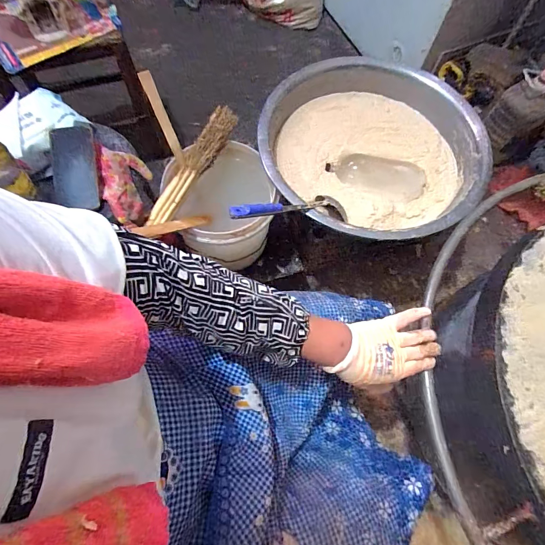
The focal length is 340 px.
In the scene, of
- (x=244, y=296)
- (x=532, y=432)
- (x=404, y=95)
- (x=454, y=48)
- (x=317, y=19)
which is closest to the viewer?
(x=244, y=296)

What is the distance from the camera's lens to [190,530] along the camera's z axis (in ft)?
1.25

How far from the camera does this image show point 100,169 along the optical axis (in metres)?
0.65

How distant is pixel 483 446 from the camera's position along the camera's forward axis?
1.958 feet

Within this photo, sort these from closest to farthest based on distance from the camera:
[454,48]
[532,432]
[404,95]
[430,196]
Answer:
[532,432], [430,196], [404,95], [454,48]

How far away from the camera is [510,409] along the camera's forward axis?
448mm

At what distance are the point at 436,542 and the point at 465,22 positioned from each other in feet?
4.77

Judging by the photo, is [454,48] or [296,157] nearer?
[296,157]

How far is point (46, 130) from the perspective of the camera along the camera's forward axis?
2.101ft

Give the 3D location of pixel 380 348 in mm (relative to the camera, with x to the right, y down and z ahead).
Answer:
(141, 99, 443)

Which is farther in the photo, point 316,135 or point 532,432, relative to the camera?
point 316,135

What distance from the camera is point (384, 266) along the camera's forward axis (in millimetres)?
1055

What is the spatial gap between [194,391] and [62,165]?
50.3 cm

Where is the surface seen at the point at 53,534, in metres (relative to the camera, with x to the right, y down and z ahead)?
(-0.116, 0.139, 0.181)

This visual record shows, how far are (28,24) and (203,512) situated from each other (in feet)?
3.85

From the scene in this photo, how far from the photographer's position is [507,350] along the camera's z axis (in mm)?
475

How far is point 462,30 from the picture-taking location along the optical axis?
1080mm

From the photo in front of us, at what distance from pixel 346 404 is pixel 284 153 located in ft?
1.98

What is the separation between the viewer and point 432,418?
474 millimetres

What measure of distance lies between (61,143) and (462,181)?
34.44 inches

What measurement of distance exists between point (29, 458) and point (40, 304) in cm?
8.6

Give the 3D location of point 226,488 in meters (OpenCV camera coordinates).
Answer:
(-0.054, 0.256, 0.403)
